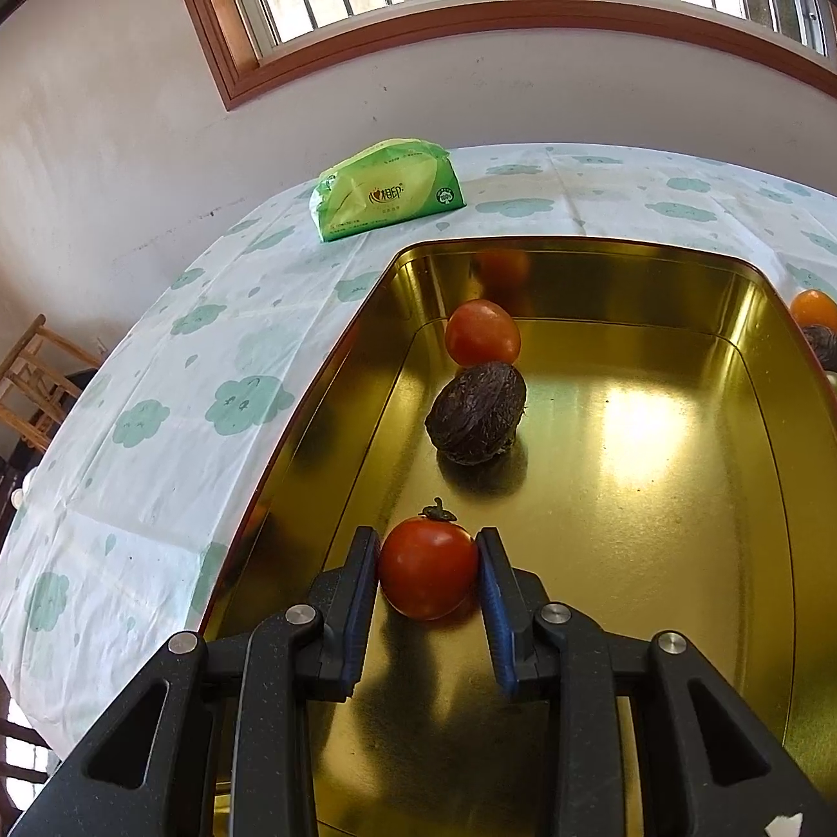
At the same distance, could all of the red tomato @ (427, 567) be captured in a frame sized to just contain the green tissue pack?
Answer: yes
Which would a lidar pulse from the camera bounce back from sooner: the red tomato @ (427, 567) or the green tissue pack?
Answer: the red tomato
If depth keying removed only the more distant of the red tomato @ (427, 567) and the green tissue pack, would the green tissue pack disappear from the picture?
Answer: yes
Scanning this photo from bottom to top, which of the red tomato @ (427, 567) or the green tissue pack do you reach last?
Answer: the green tissue pack
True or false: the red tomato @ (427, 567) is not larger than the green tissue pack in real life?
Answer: true
